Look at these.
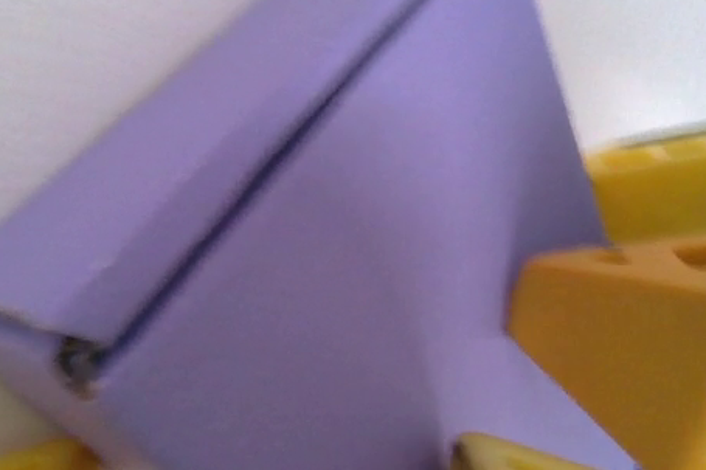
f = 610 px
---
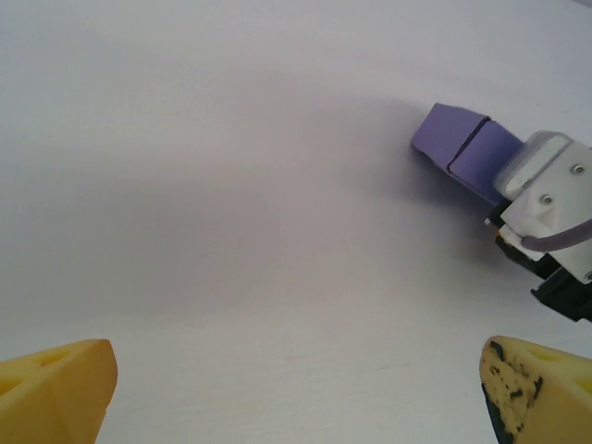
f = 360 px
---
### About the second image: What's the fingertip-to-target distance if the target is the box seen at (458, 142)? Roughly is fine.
22cm, roughly.

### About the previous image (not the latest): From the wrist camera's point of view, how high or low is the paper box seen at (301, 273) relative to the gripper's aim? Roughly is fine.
The paper box seen at (301, 273) is 3cm up.

